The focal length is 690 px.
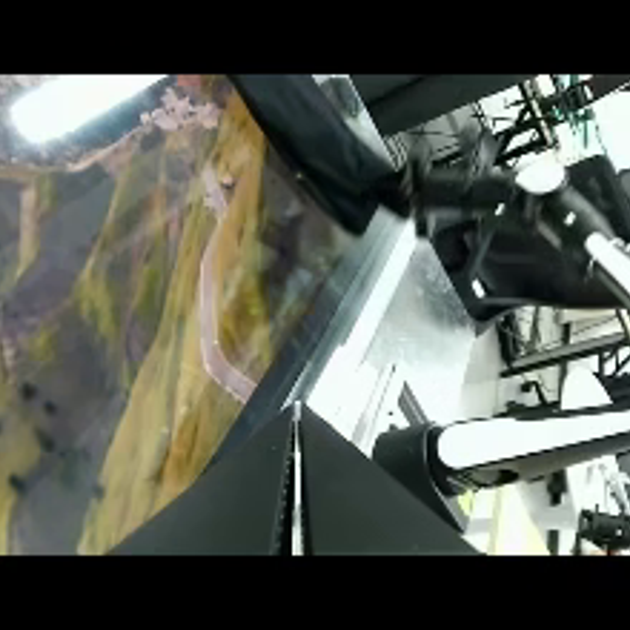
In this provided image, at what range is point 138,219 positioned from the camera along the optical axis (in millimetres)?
660

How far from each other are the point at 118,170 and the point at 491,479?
20.01 inches

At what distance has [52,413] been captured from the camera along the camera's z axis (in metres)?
0.524

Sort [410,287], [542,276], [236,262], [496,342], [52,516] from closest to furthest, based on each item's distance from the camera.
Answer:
[52,516] → [236,262] → [410,287] → [542,276] → [496,342]

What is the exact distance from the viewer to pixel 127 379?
1.953ft

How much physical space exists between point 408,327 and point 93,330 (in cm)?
62.0

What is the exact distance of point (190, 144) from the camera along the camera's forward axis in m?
0.758

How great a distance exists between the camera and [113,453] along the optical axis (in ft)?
1.847

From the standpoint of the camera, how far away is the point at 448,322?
4.102 ft

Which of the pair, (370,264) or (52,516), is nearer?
(52,516)

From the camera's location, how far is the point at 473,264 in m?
2.062

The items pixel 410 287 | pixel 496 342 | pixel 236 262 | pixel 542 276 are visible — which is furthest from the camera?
pixel 496 342

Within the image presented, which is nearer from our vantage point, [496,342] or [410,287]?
[410,287]

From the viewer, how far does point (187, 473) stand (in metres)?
0.628

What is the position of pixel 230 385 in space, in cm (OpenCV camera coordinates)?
(-8.7, 7.3, 70.9)

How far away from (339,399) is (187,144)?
35.4 cm

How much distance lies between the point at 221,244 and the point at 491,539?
0.619 metres

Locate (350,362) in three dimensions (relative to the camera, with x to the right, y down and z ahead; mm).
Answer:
(47, 63, 911)

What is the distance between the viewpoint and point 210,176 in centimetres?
77.4

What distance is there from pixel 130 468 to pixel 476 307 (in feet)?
5.700

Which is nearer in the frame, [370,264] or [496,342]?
[370,264]

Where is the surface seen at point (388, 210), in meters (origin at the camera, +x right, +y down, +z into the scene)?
(0.119, -0.170, 1.127)

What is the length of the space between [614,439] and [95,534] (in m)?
0.492
